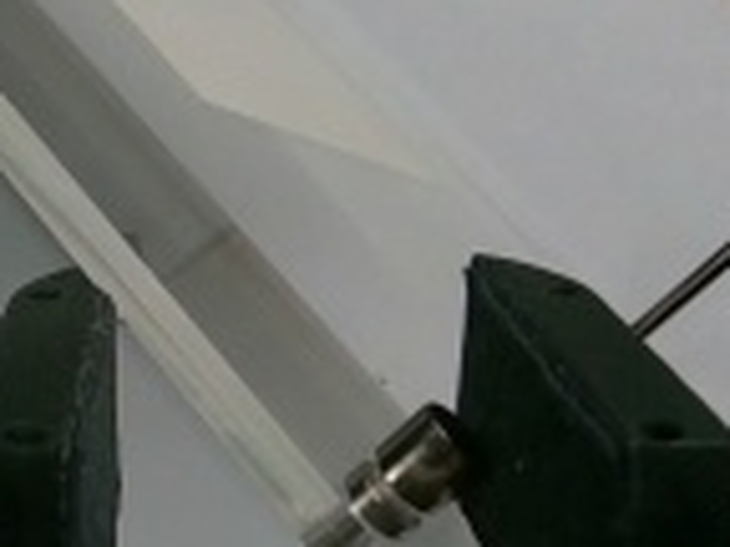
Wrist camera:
Prompt: Depth order question: does the point at [590, 276] come after the point at [235, 519] going away from the camera? Answer yes or no.
Response: yes

Prompt: Estimate how far the point at [590, 276] lies from the point at [570, 245] in the physical scene. I need it in mm.
Response: around 11 mm

Prompt: Please report the distance between the lens and the point at [570, 509]. I need it in mm.
Response: around 84 mm

Prompt: Given the point at [458, 291] and the point at [539, 524], return the one farther from the camera.
Response: the point at [458, 291]

Prompt: Give an estimate of the distance between the point at [539, 524] and the point at [458, 291]. I need it in mm.
Response: around 219 mm

Prompt: How far is the point at [185, 473] from where the picture was taken? I need it in mm.
Response: around 232 mm

